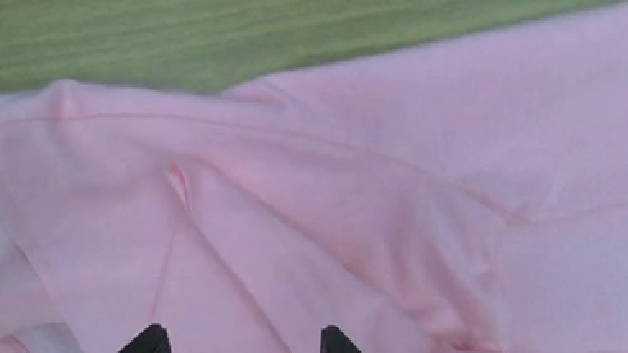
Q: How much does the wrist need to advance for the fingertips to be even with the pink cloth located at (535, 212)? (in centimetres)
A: approx. 9.9 centimetres
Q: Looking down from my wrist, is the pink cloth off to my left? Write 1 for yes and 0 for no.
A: 0
